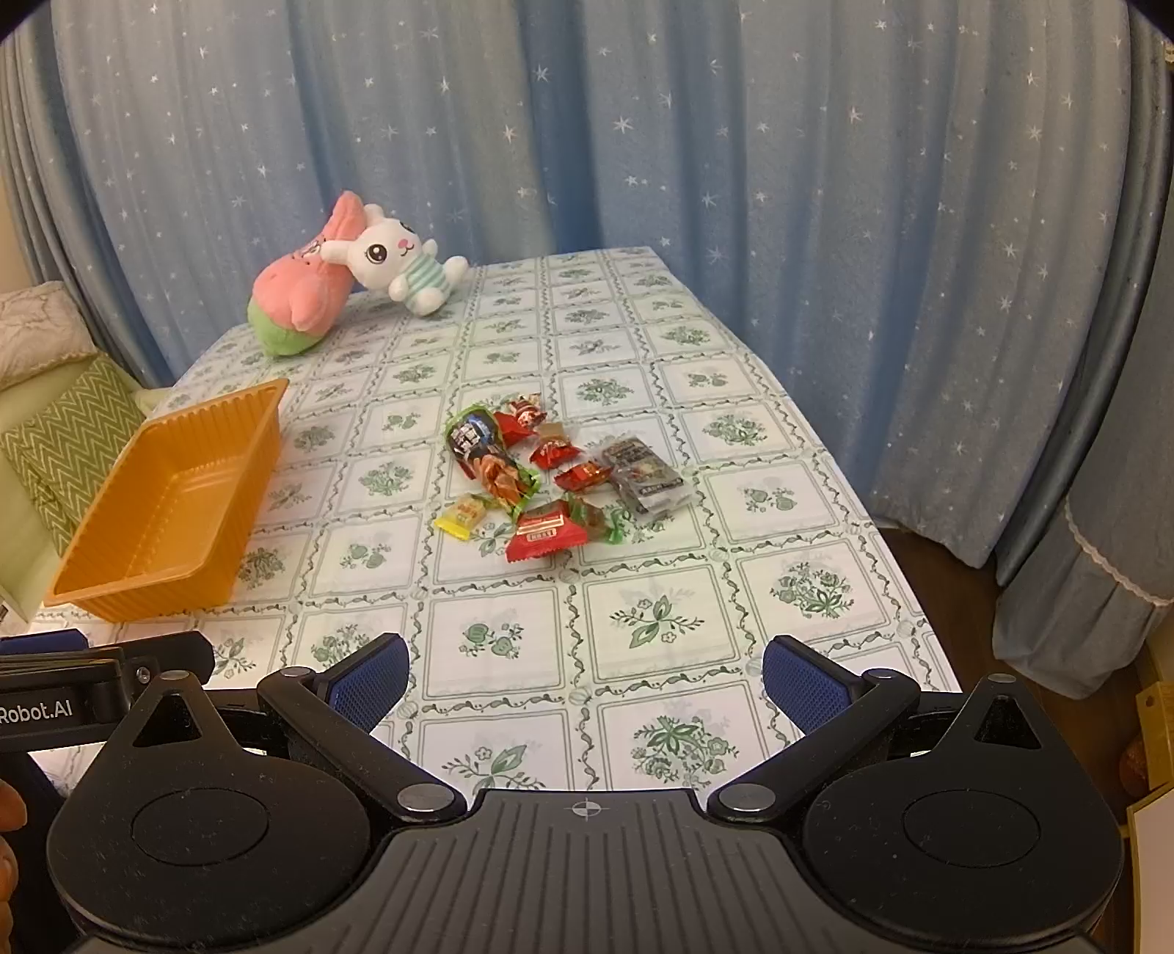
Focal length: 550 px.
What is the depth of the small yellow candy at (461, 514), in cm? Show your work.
Real span ≈ 3.4 cm
Opposite edges: (449, 533), (474, 495)
Apparent span = sqrt((474 - 449)^2 + (533 - 495)^2) = 45 px
Distance = focal length * real span / apparent span = 550 * 3.4 / 45 = 41.6 cm
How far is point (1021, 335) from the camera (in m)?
0.810
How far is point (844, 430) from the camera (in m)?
1.024
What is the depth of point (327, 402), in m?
0.564
